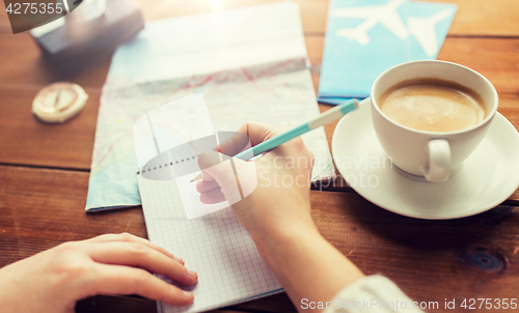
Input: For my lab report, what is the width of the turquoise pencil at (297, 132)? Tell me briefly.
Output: Best guess: 0.6 cm.
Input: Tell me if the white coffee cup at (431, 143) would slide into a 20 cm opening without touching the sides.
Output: Yes
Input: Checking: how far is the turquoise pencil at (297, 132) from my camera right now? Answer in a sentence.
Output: I'd say 41.4 cm.
